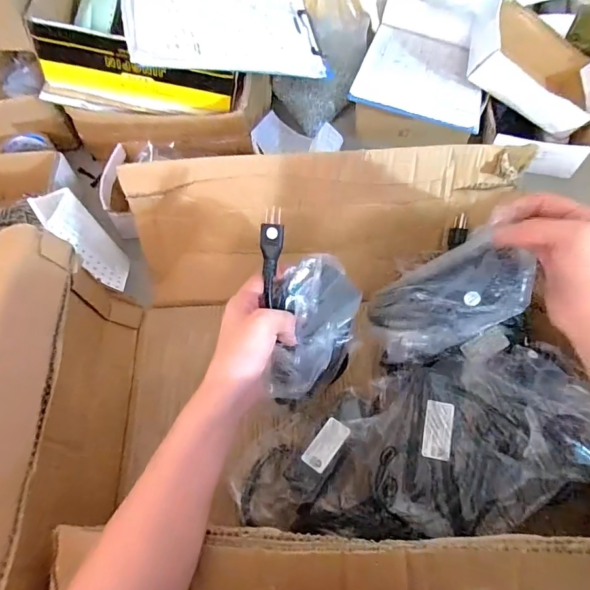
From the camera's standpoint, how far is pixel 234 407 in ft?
1.156

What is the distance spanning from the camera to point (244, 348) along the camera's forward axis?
0.354 meters

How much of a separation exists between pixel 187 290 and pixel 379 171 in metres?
0.324

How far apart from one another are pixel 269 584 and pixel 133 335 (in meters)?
0.369

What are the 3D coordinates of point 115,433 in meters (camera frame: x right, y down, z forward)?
(-0.221, 0.170, 0.511)

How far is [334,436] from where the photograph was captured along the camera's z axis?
18.97 inches

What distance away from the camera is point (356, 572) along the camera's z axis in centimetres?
32.8

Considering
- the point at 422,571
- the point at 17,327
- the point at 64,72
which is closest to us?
the point at 422,571

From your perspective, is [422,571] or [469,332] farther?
[469,332]

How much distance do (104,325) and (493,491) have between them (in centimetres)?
48.9

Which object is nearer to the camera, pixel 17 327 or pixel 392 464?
pixel 17 327

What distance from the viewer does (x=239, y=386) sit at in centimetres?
35.2

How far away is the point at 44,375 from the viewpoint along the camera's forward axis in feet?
1.310

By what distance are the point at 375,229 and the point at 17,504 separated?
0.504 metres

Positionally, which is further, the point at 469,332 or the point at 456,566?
the point at 469,332

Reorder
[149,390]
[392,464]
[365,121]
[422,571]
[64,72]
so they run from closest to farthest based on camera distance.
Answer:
[422,571] → [392,464] → [149,390] → [64,72] → [365,121]

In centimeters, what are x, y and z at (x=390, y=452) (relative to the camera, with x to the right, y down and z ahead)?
(10.4, 17.2, 45.2)

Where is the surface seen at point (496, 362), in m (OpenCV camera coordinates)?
(0.241, 0.080, 0.497)

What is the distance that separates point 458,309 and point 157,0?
66.5cm

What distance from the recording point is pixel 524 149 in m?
0.534

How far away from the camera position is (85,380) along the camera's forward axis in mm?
503

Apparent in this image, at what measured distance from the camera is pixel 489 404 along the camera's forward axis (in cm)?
41.7

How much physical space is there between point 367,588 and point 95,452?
32.6 cm
